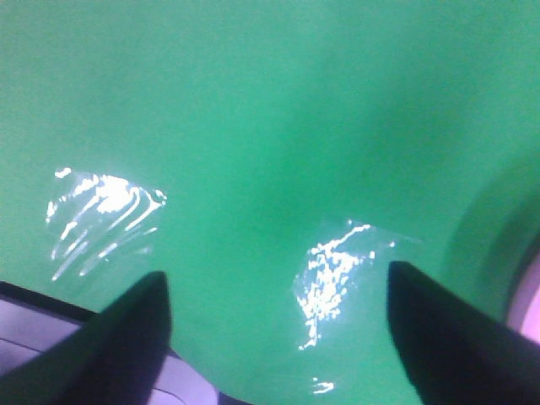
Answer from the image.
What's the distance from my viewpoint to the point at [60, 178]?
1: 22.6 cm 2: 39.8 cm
1
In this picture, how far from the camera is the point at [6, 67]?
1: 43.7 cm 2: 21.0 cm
2
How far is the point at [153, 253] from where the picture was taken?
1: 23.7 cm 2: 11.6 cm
1
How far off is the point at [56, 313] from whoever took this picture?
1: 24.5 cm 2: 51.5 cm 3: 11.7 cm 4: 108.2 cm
1
